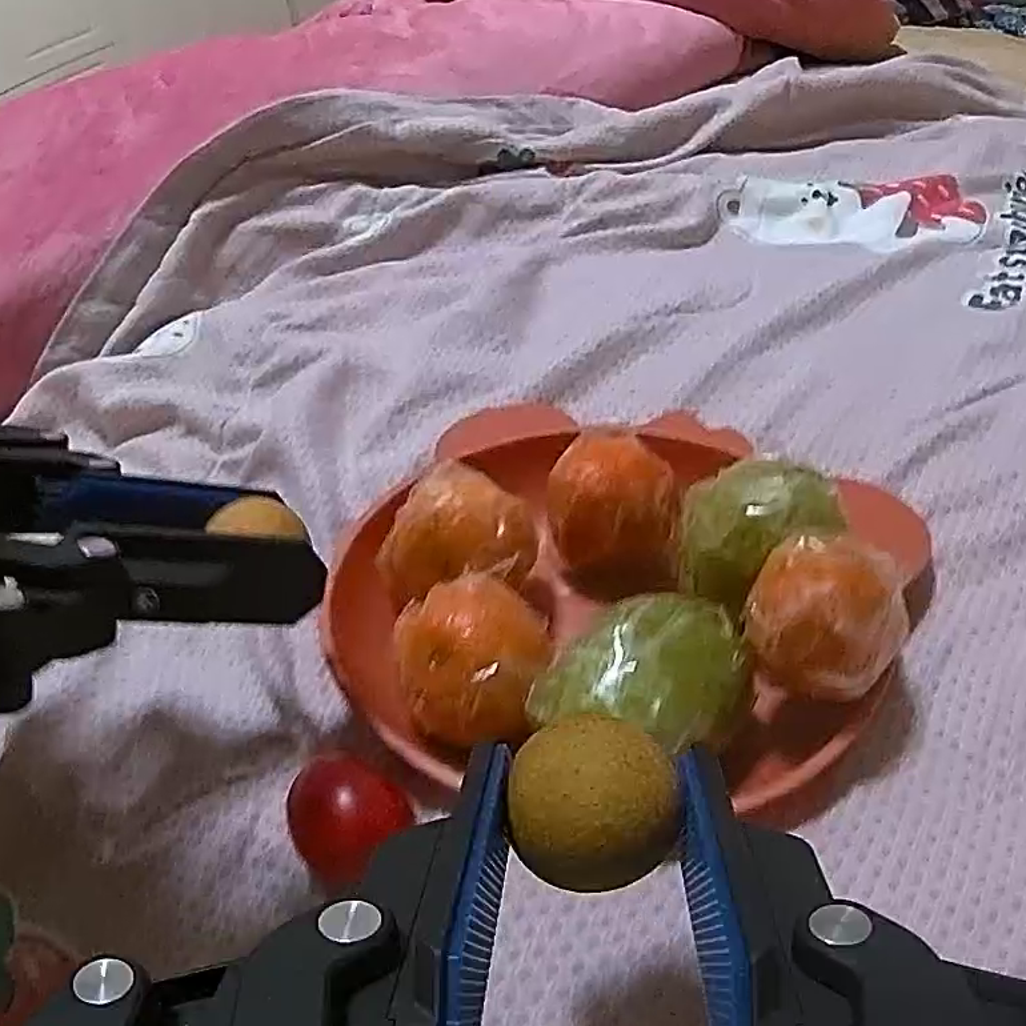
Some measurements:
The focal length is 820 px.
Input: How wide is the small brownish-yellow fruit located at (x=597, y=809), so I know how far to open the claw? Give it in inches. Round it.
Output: 1 in
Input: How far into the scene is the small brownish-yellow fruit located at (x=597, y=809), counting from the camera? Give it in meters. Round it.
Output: 0.10 m
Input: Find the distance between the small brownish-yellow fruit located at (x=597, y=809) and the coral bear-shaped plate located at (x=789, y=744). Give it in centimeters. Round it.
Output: 9 cm
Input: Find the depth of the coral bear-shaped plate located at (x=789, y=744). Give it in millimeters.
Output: 182 mm
